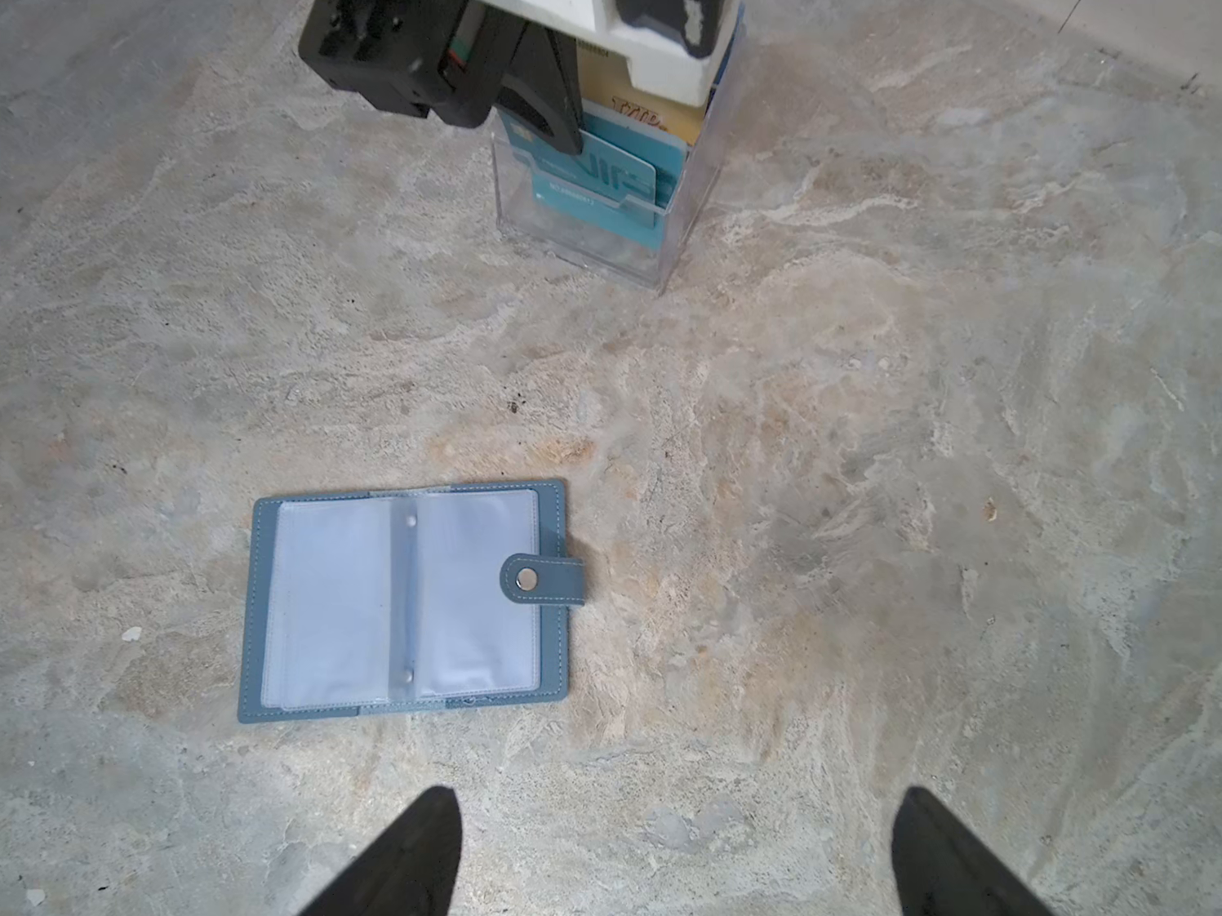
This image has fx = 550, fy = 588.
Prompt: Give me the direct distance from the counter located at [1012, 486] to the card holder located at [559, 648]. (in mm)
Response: approx. 254 millimetres

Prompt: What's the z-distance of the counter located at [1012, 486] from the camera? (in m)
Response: approx. 0.299 metres

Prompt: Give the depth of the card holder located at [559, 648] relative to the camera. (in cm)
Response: approx. 27.2 centimetres

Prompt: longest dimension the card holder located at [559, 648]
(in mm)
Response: approx. 171 millimetres

